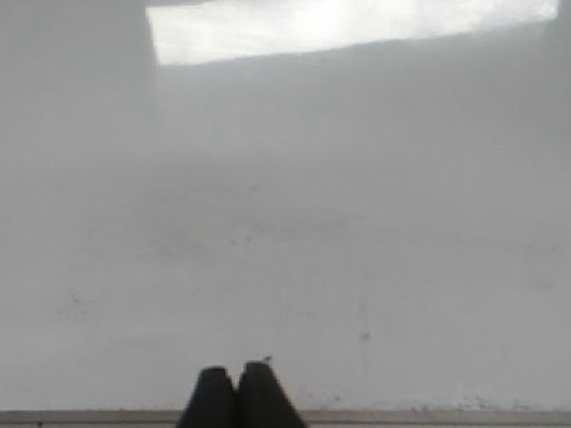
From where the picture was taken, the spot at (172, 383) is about 191mm away.
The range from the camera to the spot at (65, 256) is 206mm.
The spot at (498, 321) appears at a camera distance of 200mm.
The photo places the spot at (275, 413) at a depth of 94mm.
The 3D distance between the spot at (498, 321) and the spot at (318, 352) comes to 52mm.
